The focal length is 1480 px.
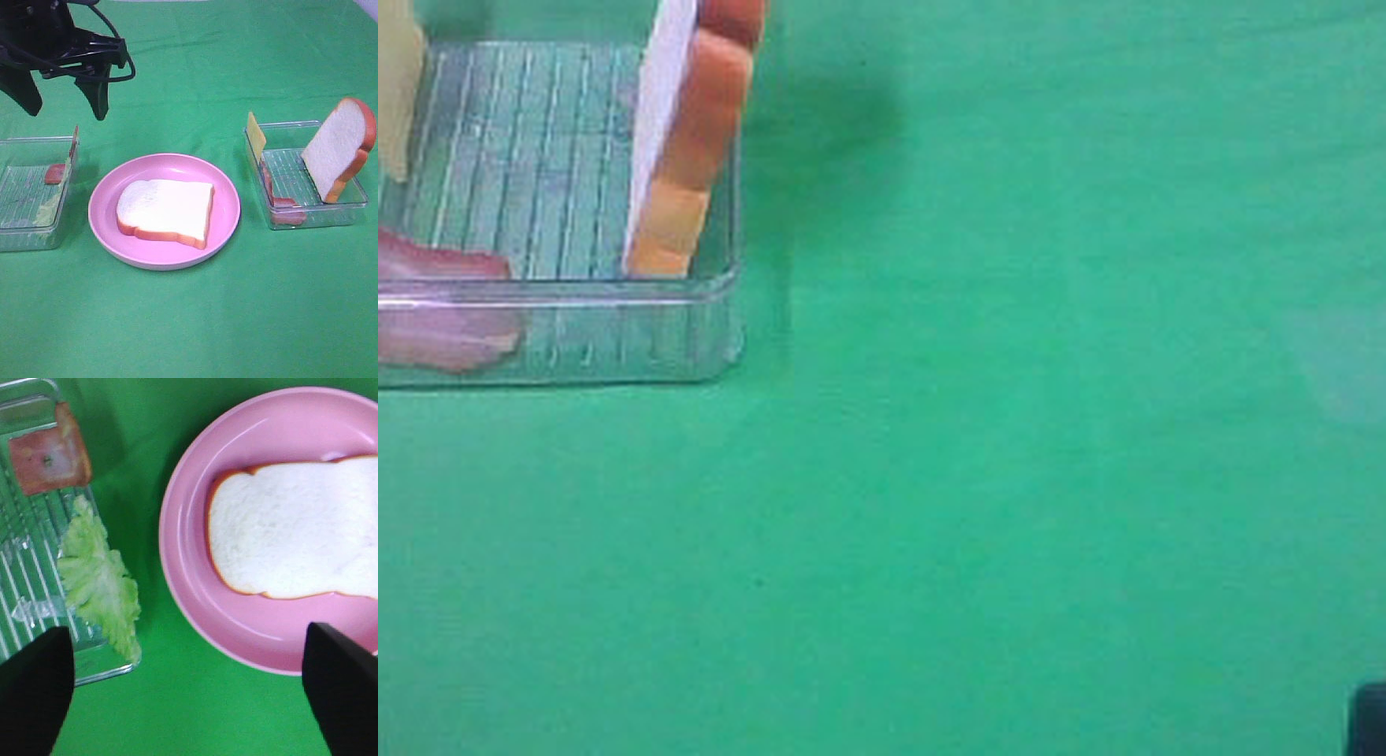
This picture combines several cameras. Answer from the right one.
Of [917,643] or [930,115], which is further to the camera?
[930,115]

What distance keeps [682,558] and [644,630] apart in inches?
0.99

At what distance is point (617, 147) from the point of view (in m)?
0.53

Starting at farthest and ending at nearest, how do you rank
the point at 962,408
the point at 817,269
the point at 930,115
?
the point at 930,115 → the point at 817,269 → the point at 962,408

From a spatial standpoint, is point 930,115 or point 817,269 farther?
point 930,115

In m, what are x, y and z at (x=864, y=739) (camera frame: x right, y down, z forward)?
(-0.005, 0.094, 0.384)

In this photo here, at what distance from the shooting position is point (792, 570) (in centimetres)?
41.7

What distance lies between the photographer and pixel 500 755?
1.236ft

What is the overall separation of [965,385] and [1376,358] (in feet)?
0.43

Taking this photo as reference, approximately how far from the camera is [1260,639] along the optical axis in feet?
1.34

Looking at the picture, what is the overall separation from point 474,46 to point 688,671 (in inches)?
11.24

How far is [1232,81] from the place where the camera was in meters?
0.57

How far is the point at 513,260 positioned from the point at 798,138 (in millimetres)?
114

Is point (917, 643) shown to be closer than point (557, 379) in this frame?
Yes

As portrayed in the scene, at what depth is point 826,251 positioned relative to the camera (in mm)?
502

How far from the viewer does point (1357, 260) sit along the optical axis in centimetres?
50.8

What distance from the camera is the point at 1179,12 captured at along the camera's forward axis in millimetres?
597

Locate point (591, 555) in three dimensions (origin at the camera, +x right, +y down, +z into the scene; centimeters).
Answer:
(-8.3, 5.0, 41.8)

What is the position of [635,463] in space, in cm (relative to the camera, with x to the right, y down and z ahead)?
(-7.3, 2.5, 44.0)

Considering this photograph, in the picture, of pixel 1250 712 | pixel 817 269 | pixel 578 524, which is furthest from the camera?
pixel 817 269

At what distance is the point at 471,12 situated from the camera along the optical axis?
22.38 inches

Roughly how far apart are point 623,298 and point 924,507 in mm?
109

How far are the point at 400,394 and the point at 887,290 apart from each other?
15.8 cm
